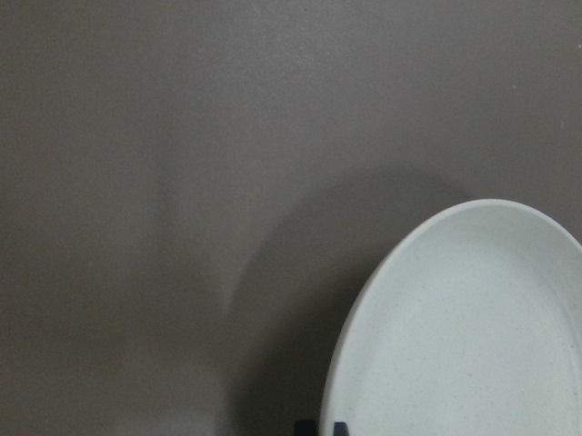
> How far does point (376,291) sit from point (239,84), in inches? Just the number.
4.0
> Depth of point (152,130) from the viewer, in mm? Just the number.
158
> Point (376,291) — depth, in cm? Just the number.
17.3
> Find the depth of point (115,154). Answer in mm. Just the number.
152
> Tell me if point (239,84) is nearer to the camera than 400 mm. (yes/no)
yes
